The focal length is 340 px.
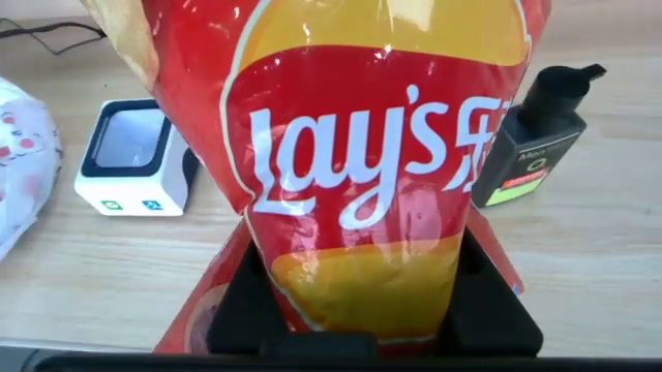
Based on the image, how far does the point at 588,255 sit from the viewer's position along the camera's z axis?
0.899ft

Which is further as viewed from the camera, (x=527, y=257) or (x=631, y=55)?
(x=631, y=55)

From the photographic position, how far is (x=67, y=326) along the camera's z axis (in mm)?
313

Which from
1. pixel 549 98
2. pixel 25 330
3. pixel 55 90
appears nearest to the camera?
pixel 549 98

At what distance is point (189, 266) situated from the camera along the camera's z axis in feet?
1.07

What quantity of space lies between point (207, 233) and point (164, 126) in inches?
4.42

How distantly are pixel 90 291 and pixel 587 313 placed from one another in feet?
1.43

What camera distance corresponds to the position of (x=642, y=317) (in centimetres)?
24.9

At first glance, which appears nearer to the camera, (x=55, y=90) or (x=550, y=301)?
(x=550, y=301)

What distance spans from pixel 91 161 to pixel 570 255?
1.437ft

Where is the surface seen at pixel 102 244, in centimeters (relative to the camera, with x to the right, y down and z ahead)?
(-23.4, 6.0, 35.1)

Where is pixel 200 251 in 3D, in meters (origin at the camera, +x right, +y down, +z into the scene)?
(-0.125, 0.064, 0.333)

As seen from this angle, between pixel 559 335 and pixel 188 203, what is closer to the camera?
pixel 559 335

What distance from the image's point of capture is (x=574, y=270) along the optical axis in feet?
0.88

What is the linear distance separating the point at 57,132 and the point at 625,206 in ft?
1.98

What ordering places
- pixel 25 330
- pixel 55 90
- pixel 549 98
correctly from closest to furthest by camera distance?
pixel 549 98 → pixel 25 330 → pixel 55 90

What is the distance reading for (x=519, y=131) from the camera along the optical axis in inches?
9.63

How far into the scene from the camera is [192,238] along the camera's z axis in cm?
34.1

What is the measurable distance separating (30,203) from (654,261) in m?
0.57

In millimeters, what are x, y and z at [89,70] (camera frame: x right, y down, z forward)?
(-337, -165, 474)

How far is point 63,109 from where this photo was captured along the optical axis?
17.77 inches

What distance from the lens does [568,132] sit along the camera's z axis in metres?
0.24

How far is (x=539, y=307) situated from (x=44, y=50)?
718 millimetres
